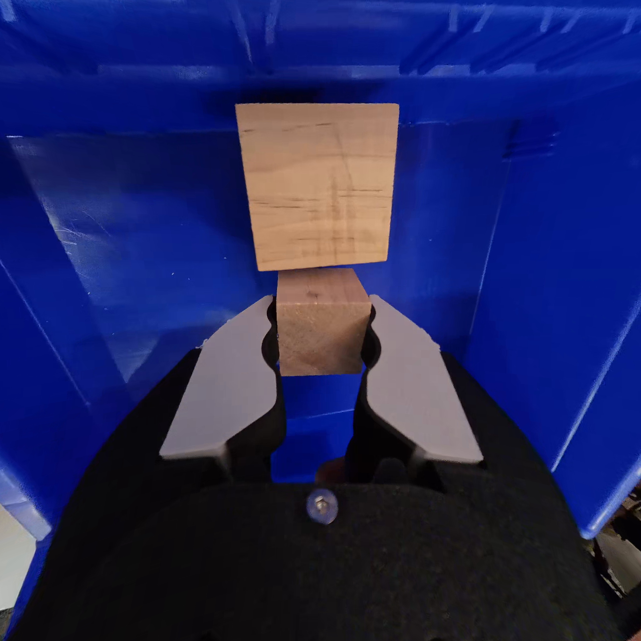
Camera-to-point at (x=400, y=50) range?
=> Approx. 7.0 cm.
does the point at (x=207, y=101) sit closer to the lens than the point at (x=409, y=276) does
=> Yes.
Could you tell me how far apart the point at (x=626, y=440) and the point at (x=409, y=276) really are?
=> Approx. 12.3 cm.
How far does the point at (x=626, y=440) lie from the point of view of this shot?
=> Approx. 11.8 cm.
